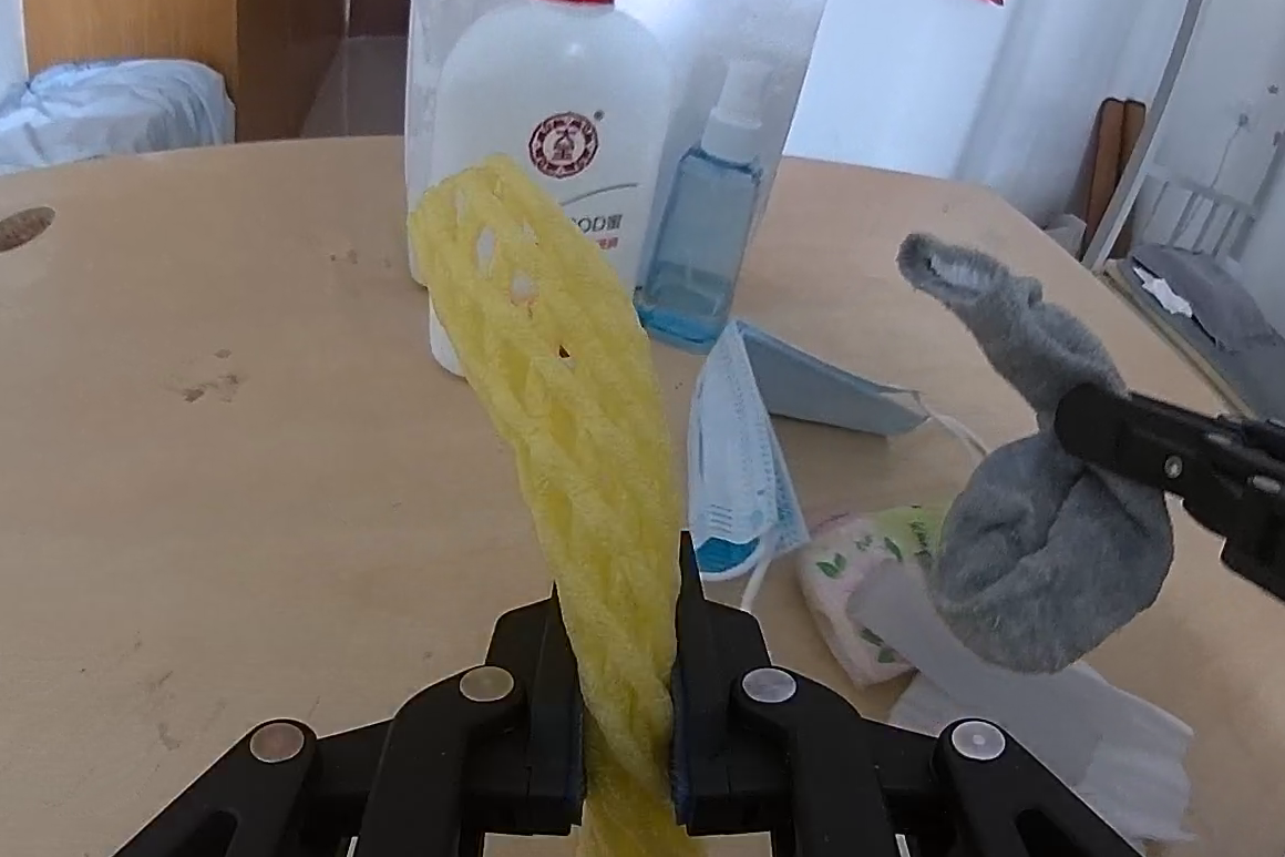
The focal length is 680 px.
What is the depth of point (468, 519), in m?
0.22
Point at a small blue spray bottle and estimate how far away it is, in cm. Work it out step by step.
Location: (688, 282)
Edges: (670, 191), (754, 213)
Size in pixels = √((754 − 670)² + (213 − 191)²) = 87 px
Actual size ≈ 3.6 cm
Distance from the camera = focal length × actual size / size in pixels = 680 × 3.6 / 87 = 28.1 cm
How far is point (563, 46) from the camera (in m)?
0.19
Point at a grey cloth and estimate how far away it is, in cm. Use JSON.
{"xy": [1051, 552], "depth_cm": 14.1}
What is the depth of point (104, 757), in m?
0.12
